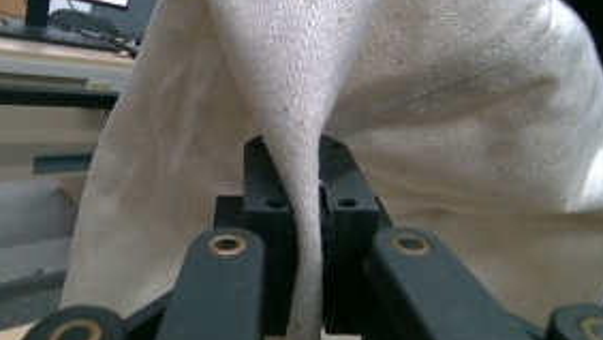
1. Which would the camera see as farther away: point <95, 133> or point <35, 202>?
Point <35, 202>
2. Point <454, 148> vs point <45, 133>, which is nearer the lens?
Point <454, 148>
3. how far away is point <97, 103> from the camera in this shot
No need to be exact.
1.2m
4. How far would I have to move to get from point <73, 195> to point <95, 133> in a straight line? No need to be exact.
0.6m
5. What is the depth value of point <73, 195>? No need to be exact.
2.0m
